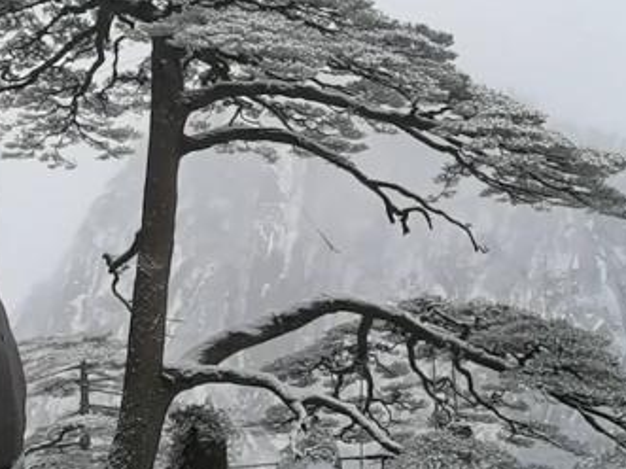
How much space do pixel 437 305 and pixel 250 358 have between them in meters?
61.6

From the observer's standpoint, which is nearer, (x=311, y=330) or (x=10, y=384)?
(x=10, y=384)

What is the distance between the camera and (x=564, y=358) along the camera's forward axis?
942 cm

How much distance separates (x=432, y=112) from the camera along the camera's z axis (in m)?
9.07

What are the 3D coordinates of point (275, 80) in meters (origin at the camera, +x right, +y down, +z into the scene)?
(-0.38, -1.57, 9.91)

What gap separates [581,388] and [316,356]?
3633 mm

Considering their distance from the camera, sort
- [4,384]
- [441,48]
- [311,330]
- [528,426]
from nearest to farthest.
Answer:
[4,384] < [441,48] < [528,426] < [311,330]

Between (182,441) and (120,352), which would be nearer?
(182,441)

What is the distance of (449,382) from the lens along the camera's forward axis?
11.4 m

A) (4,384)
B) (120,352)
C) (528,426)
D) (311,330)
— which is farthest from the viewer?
(311,330)

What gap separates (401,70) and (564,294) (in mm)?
71561

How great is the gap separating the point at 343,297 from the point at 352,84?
2.47 m

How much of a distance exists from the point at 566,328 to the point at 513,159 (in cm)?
195

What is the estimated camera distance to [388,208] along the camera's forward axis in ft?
34.9

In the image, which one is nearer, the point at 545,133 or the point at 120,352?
the point at 545,133

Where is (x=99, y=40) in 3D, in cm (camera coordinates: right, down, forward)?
(-235, -214, 1084)

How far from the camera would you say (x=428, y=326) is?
10.4 meters

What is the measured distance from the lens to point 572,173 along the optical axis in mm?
8848

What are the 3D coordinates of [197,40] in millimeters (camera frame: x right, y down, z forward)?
(-933, -1573, 7931)

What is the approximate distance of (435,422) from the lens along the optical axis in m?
10.3

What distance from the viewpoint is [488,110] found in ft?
27.9

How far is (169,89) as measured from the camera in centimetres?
1044

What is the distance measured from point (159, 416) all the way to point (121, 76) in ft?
15.3
